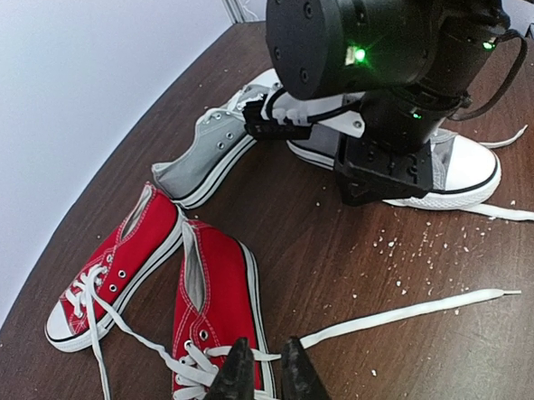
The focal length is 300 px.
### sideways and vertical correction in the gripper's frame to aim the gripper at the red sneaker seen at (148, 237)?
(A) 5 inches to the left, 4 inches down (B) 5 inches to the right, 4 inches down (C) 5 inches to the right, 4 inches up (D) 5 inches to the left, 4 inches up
(A)

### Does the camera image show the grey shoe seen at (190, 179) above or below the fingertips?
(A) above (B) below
(A)

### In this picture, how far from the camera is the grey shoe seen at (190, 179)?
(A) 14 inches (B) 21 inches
(A)

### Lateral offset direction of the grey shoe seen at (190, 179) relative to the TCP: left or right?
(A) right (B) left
(B)

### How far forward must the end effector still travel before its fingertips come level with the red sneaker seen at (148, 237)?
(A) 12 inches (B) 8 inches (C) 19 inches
(B)

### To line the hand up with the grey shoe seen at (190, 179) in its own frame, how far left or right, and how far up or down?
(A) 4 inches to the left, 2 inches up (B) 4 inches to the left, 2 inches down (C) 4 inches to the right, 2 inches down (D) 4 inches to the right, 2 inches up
(B)

